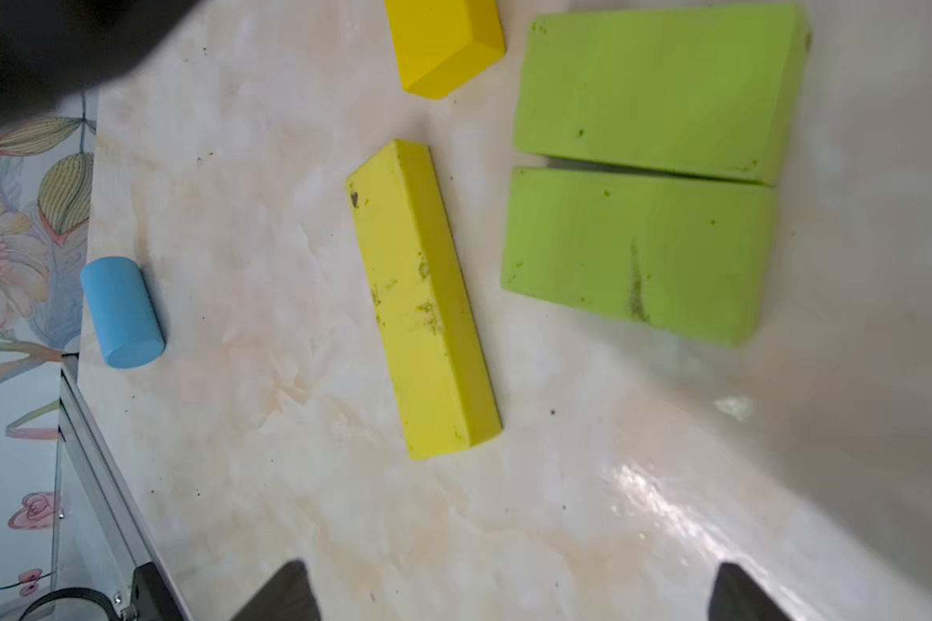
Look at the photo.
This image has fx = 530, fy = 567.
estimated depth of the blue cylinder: 30.2 cm
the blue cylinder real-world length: 6.3 cm
